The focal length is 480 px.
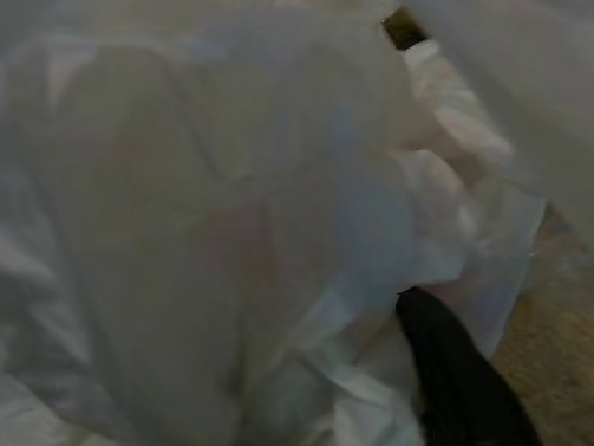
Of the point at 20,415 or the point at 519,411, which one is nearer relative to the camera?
the point at 519,411

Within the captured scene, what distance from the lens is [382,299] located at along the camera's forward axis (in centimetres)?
8.6

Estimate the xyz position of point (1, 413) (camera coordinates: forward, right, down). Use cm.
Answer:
(11.1, -7.0, 4.5)

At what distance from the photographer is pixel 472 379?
2.99 inches

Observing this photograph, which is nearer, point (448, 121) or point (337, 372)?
point (337, 372)

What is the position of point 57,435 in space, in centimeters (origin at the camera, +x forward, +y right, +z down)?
(10.4, -5.3, 4.7)

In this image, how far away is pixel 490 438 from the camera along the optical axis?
0.068 metres

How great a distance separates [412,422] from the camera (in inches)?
3.02

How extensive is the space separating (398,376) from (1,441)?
94 mm

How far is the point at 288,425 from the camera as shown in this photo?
0.076 meters

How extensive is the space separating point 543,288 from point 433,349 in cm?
6.1

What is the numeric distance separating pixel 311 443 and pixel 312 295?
0.024 metres

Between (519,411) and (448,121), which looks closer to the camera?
(519,411)

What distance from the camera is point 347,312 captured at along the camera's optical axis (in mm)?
82

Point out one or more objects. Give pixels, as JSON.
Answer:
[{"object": "bag", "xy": [200, 225]}]

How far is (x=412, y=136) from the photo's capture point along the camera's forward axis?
0.117 m

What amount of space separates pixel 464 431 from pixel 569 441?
0.058 m

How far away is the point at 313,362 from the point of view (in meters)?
0.078
